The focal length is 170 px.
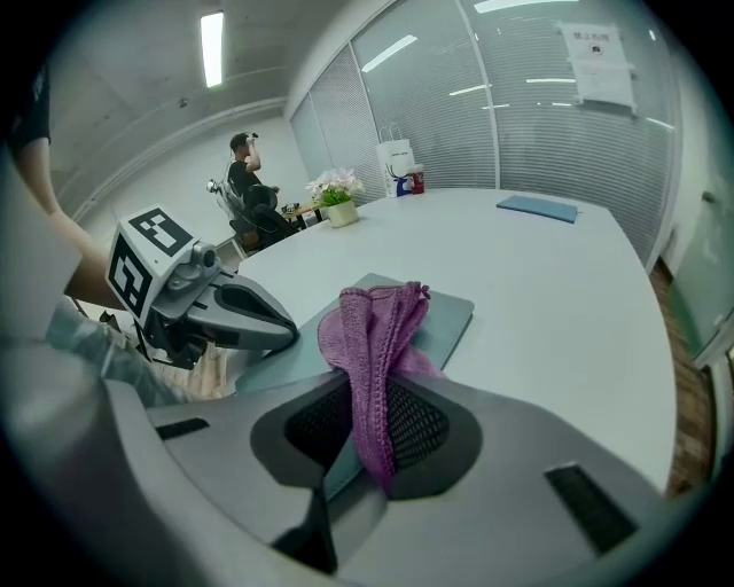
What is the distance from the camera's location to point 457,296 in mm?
180

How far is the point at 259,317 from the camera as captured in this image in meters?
0.152

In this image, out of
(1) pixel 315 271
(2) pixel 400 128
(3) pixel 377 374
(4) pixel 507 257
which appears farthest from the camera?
(2) pixel 400 128

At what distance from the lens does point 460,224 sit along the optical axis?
0.345 m

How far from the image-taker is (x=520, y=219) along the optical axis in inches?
11.86

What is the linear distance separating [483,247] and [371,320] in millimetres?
247

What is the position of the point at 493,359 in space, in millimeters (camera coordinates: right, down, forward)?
(99, 56, 114)

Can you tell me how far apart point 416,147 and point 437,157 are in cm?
21.6

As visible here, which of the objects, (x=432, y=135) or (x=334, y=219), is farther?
(x=432, y=135)

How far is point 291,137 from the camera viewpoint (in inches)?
99.09

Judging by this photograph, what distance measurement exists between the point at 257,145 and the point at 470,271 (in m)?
4.031

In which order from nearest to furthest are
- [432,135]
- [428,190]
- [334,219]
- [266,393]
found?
[266,393]
[334,219]
[428,190]
[432,135]

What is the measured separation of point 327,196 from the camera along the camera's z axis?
1.734 ft

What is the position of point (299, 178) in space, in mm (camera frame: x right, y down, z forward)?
(-1308, -2105, 2857)

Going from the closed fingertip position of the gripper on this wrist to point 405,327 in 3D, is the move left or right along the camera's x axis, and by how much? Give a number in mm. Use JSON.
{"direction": "right", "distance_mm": 31}

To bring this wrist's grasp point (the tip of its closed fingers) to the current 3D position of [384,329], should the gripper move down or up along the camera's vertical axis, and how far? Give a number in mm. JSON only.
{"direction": "up", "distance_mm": 28}

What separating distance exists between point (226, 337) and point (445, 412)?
0.171m

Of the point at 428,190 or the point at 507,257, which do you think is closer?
the point at 507,257

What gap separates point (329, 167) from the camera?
2259 mm

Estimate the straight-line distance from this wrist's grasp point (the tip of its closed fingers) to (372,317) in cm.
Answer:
3.6

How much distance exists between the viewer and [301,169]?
2803mm

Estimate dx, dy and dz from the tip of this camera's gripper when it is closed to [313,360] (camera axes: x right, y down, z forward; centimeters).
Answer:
(-4.3, 1.3, 4.2)

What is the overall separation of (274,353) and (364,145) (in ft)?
7.114

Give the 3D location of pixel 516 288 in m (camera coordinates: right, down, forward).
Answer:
(0.168, 0.000, 0.162)

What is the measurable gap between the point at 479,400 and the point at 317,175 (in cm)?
339.1

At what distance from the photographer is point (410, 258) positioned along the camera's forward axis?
0.897 ft

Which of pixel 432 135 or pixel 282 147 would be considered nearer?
pixel 432 135
